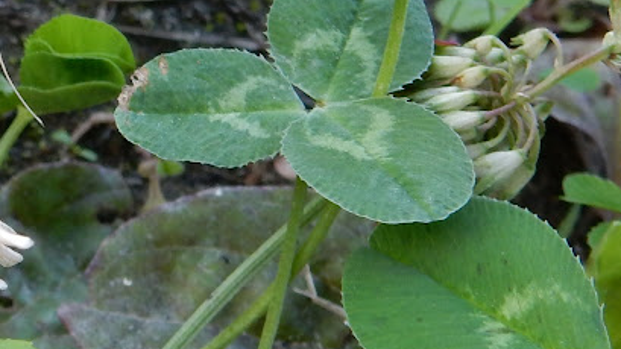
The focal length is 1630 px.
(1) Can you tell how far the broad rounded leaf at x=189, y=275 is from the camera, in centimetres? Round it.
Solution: I'd say 16 cm.
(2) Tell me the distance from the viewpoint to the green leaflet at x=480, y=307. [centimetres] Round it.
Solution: About 14 cm from the camera.
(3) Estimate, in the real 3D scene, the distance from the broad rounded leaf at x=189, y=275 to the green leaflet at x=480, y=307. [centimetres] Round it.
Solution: ~4 cm
